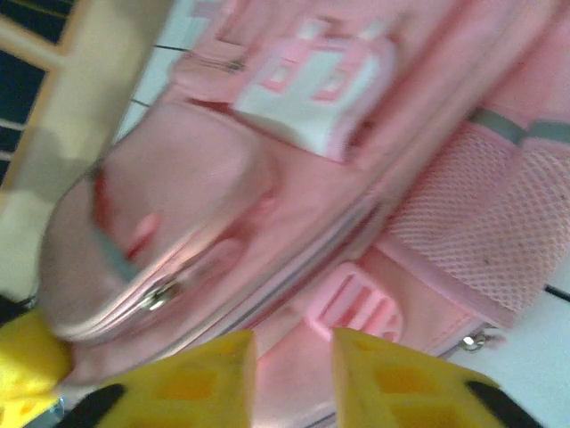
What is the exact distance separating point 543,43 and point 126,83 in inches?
25.90

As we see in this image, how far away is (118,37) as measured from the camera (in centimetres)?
63.3

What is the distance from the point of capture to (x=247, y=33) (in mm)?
292

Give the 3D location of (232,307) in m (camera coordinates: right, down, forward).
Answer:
(-0.022, 0.038, 0.150)

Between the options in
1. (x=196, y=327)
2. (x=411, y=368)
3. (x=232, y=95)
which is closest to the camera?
(x=411, y=368)

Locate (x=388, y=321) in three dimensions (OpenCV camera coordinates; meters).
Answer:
(0.046, 0.046, 0.154)

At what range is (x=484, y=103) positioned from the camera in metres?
0.171

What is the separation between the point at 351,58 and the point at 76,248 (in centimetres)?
18.7

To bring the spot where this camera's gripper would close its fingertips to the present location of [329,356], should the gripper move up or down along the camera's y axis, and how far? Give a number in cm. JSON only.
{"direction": "down", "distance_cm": 2.8}

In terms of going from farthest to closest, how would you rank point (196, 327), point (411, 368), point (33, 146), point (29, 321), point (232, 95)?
point (33, 146) > point (232, 95) > point (29, 321) > point (196, 327) > point (411, 368)

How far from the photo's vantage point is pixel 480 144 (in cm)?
17.0

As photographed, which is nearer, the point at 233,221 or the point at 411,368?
the point at 411,368

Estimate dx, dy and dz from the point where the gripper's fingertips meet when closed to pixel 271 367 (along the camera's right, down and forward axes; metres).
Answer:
(-0.008, 0.037, 0.073)

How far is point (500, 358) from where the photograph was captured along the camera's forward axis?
0.191m

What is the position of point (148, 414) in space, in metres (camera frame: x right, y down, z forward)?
(-0.023, 0.033, 0.058)

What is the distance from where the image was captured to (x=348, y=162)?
0.168 meters

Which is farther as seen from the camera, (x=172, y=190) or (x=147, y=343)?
(x=172, y=190)

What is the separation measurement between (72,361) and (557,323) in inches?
9.70

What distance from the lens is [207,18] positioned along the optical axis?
504 mm

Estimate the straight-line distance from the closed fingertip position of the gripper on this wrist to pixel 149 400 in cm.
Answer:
4.2

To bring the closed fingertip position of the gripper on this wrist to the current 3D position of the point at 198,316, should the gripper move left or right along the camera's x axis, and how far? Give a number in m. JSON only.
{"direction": "left", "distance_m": 0.039}

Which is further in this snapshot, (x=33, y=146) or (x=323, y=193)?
(x=33, y=146)

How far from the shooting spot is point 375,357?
0.073 metres

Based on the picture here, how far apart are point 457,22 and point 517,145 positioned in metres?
0.068

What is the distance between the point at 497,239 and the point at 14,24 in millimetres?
717

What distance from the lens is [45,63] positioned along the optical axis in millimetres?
585

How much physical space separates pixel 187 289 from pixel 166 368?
0.089 m
